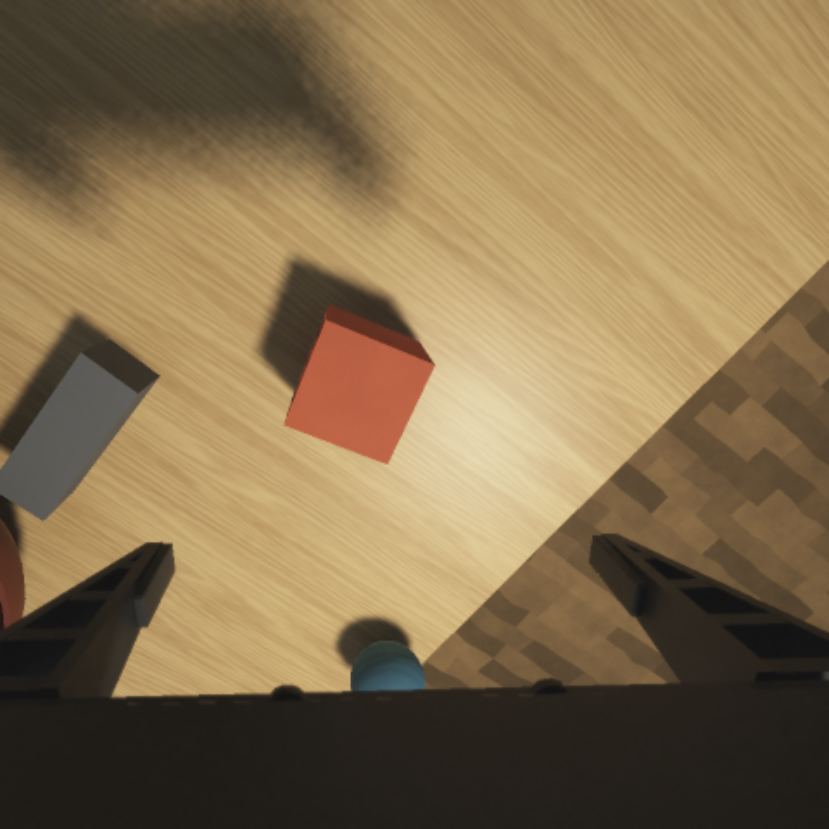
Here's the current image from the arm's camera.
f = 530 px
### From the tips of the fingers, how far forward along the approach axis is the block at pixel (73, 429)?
13 centimeters

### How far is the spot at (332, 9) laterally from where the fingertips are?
1 centimeter left

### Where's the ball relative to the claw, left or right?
right

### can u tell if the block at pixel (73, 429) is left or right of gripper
left

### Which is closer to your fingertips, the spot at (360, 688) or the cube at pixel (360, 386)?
the cube at pixel (360, 386)

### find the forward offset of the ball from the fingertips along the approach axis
13 centimeters

